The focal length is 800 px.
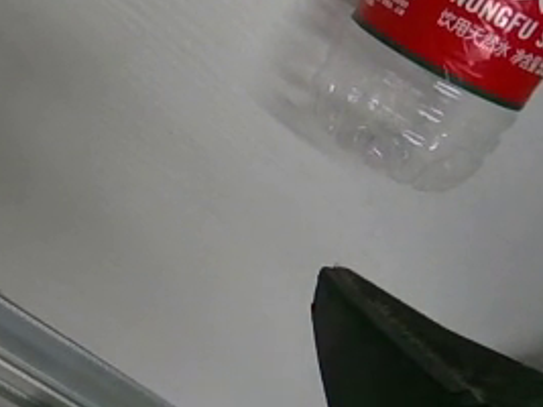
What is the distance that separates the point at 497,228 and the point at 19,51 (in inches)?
8.06

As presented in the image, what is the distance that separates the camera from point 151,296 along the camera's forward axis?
13.53 inches

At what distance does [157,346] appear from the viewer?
35.6 cm

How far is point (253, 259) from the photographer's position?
1.120 feet

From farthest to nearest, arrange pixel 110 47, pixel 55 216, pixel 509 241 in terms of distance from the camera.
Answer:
pixel 509 241
pixel 55 216
pixel 110 47

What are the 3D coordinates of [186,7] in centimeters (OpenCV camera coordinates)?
(-3.1, -7.1, 28.9)

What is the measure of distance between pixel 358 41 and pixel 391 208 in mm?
92

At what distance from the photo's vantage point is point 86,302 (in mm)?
342

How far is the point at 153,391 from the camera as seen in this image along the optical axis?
368mm

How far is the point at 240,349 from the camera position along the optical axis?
1.187 feet

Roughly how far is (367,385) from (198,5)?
19.8 cm

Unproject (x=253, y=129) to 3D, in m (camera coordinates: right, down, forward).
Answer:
(-0.008, -0.029, 0.314)

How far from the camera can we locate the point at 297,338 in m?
0.363

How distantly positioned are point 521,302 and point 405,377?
27.5 cm

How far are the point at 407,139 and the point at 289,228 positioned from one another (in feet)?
0.294

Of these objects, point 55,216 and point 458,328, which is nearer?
point 55,216

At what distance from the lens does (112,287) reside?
0.340 metres

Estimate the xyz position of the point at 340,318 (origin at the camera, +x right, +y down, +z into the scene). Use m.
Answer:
(0.011, 0.019, 0.136)

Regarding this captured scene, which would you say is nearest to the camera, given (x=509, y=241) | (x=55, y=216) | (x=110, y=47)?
(x=110, y=47)

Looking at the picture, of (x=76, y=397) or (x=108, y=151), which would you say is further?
(x=76, y=397)

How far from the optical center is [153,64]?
29.7 cm

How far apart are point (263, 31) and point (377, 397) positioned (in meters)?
0.201
